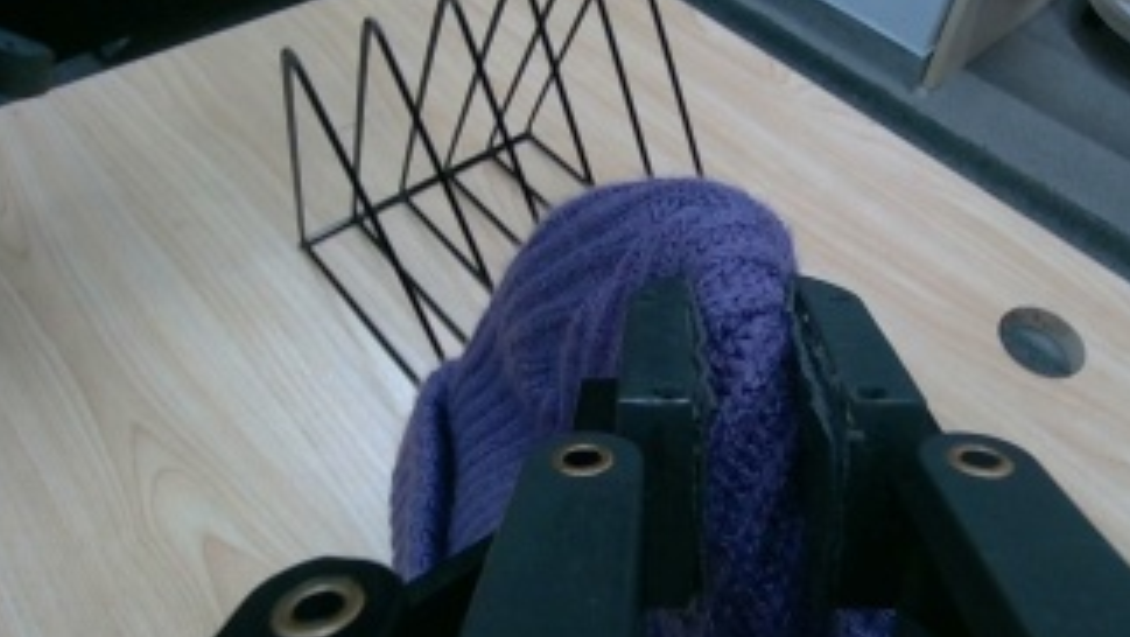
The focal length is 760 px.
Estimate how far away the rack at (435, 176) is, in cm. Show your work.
Actual size: about 26.7 cm
Opposite edges: (298, 232), (685, 96)
Apparent size = sqrt((685 - 298)^2 + (232 - 96)^2) = 410 px
Depth = focal length * actual size / apparent size = 760 * 26.7 / 410 = 49.5 cm
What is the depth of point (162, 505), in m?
0.331
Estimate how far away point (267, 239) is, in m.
0.430
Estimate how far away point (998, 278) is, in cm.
45.8
